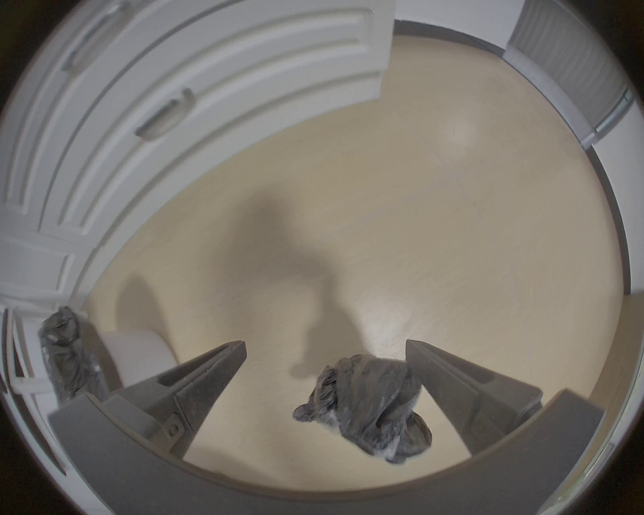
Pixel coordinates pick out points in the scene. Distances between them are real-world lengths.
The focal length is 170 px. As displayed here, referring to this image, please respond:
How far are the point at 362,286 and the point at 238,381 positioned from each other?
258mm

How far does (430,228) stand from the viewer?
25.4cm

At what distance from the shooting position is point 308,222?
272 mm

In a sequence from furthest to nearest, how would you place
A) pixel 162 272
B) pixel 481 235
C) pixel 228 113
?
pixel 162 272, pixel 481 235, pixel 228 113

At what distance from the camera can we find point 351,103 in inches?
12.14

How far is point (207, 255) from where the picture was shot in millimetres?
277

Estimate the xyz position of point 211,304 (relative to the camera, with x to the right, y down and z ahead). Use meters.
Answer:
(-0.187, 0.079, 0.261)

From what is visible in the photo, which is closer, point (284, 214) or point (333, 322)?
point (333, 322)

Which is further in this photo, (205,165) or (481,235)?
(205,165)

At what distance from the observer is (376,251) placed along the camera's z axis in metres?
0.26

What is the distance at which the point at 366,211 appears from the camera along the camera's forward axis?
26.8 cm

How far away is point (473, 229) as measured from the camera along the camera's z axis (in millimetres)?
248

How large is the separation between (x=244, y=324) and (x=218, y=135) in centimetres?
33.7

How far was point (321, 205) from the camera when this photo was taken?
27.6 centimetres

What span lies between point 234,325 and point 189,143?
32.6cm

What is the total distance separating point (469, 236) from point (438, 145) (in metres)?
0.20

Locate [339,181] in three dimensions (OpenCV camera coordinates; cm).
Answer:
(3.0, -13.0, 28.1)

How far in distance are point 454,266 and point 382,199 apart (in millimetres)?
162

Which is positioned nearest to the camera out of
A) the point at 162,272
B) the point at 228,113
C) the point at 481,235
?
the point at 228,113

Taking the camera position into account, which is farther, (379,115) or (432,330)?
(379,115)

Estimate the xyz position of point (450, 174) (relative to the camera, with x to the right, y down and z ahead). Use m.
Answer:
(0.248, -0.160, 0.268)

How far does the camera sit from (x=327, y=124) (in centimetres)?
30.8

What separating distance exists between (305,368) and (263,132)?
0.44m
